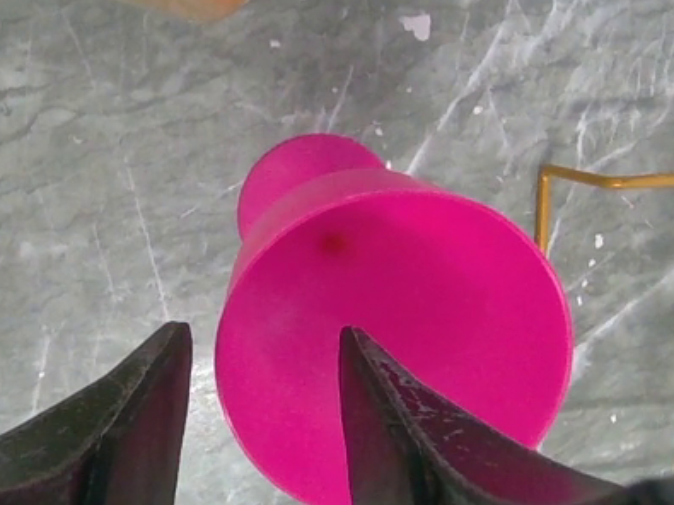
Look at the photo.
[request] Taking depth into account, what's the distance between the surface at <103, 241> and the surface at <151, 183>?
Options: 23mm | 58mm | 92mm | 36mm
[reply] 36mm
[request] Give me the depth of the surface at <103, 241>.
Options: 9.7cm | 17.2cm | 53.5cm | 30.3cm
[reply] 30.3cm
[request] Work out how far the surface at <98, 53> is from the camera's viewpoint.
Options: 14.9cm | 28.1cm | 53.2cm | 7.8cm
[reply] 28.1cm
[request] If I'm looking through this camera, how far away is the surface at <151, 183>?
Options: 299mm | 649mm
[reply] 299mm
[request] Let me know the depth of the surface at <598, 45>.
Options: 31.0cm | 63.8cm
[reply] 31.0cm
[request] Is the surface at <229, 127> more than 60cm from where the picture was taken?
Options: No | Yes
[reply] No
